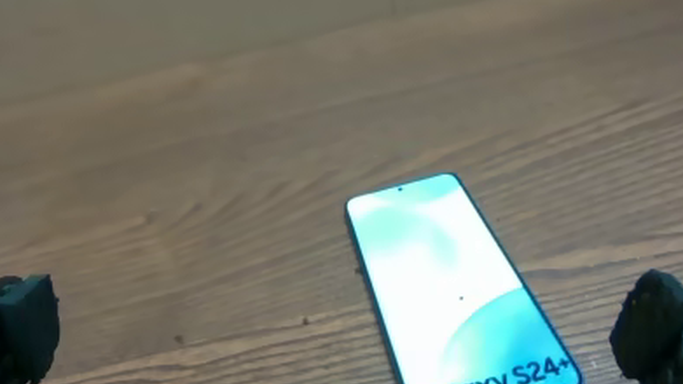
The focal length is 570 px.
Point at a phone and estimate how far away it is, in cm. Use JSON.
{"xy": [482, 362], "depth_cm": 24.9}
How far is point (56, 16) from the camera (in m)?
0.58
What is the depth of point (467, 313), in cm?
27.3
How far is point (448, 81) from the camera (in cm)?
48.7
